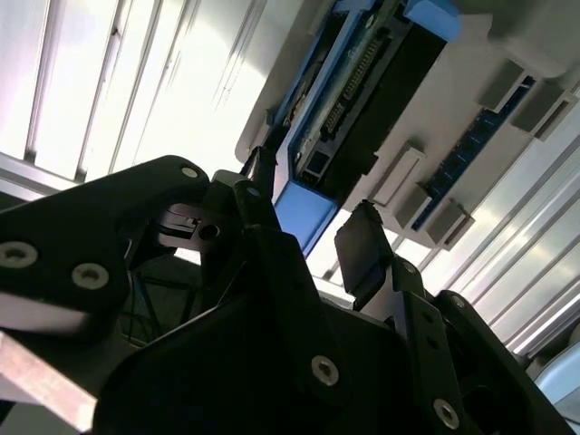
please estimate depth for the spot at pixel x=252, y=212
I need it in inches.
4.0
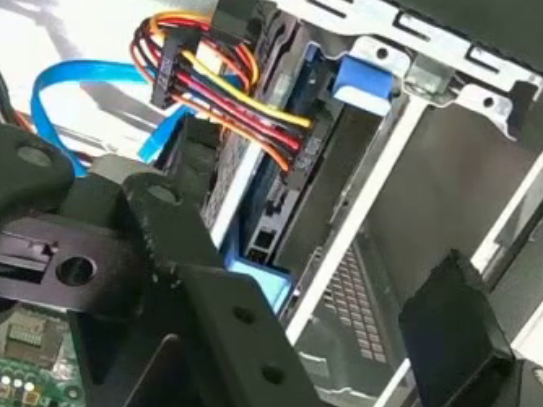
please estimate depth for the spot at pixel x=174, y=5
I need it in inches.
13.0
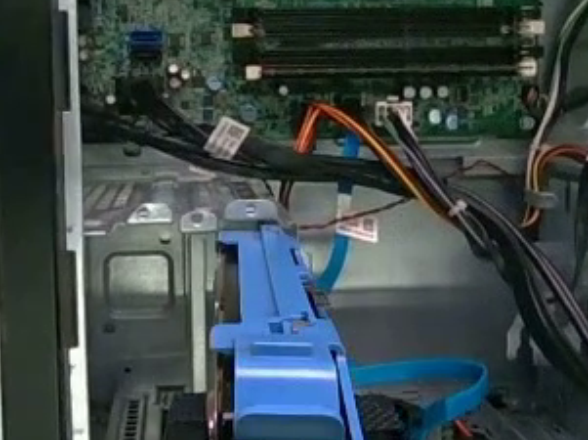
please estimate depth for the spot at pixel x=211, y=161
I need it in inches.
13.3
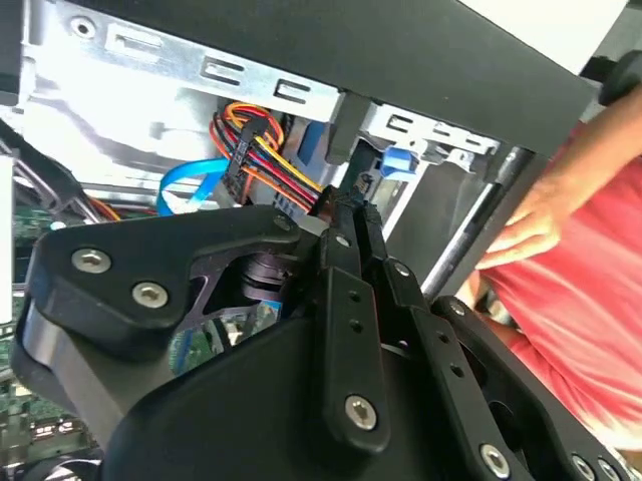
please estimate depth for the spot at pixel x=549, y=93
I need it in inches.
6.7
